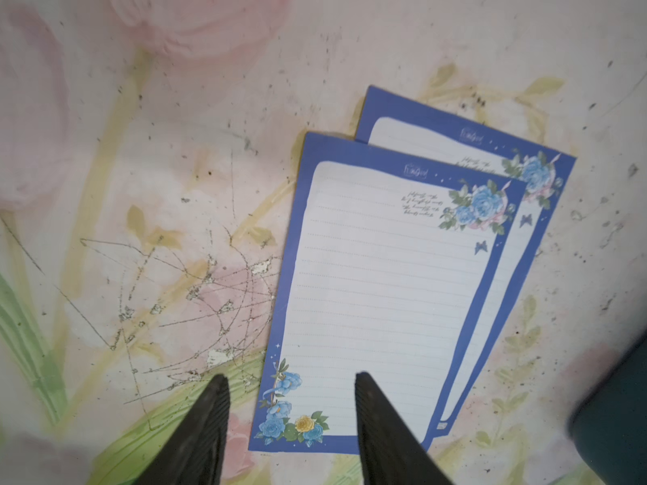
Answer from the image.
Query: Which direction and how far sideways to align the fingertips with the blue-edged sheet at (400, 226)?
Result: About 7.8 cm to the right, I think.
Query: how much further does the gripper need to advance to be level with the blue-edged sheet at (400, 226)
Result: It's 11.5 cm.
